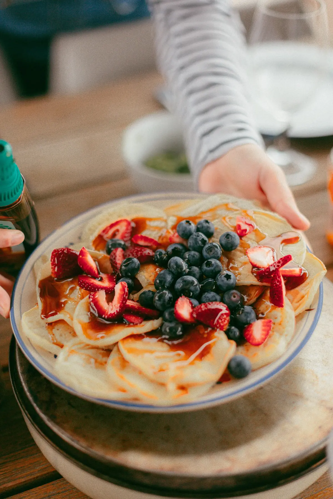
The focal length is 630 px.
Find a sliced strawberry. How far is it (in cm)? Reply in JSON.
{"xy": [111, 306], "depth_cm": 54.6}
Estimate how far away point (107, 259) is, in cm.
61.5
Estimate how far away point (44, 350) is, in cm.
53.9
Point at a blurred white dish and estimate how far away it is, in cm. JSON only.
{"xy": [151, 145], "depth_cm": 87.0}
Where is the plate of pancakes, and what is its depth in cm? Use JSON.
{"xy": [168, 308], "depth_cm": 54.6}
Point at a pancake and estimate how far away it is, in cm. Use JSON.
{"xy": [181, 357], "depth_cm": 52.1}
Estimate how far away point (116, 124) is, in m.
0.993
